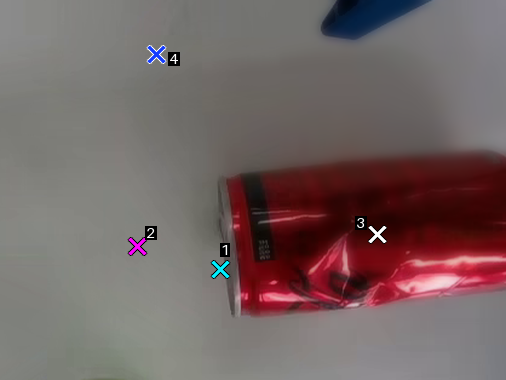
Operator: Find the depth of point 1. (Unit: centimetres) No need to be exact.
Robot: 21 cm
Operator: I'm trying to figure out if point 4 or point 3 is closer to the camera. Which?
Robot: point 3
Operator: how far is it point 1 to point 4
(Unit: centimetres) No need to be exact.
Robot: 9 cm
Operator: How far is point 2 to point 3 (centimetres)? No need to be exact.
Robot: 10 cm
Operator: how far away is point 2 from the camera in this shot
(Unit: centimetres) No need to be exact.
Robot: 20 cm
